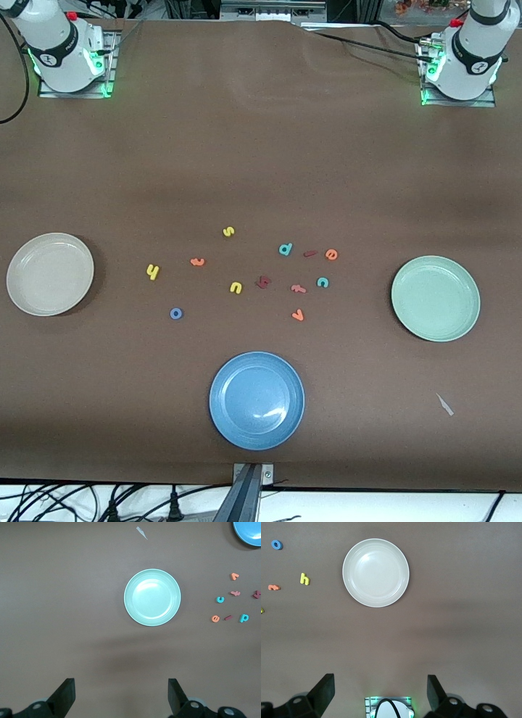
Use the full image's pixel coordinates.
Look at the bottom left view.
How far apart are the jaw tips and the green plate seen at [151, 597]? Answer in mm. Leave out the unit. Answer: 439
